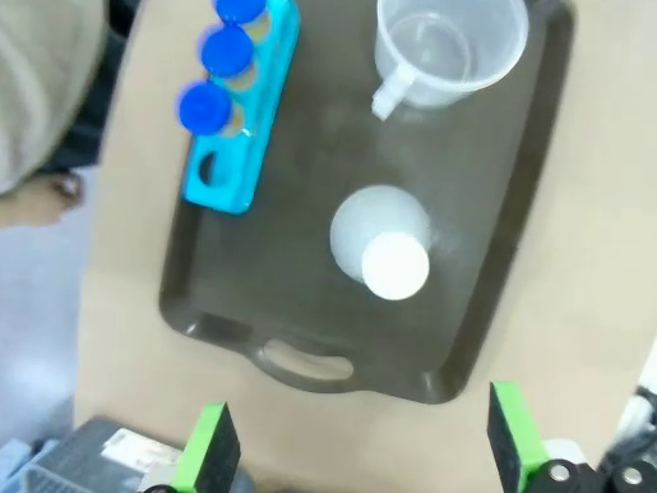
**Question:** How far away does the spot at (457,367) sit from the point where this was shot? Roughly is fine.
**Answer:** 400 mm

**Question:** how far away is the spot at (329,483) from the camera in this shot
Roughly is fine.
**Answer:** 449 mm

**Question:** Tell me the distance from the viewpoint to the spot at (290,188). Roughly is fine.
**Answer:** 393 mm

**Question:** What is the depth value of the spot at (58,70)? Roughly is fine.
**Answer:** 381 mm

**Question:** Estimate the distance from the camera to the spot at (79,268). Roughly is fine.
**Answer:** 1397 mm

**Question:** Give an estimate of the distance between the spot at (457,367) and the spot at (58,70). Roughly is fine.
**Answer:** 477 mm

**Question:** Determine whether the spot at (621,210) is located at a distance greater than 170 mm from the camera. Write 1 for yes and 0 for no.
**Answer:** 1

**Question:** Distance of the spot at (169,161) from the lens? Roughly is fine.
**Answer:** 398 mm

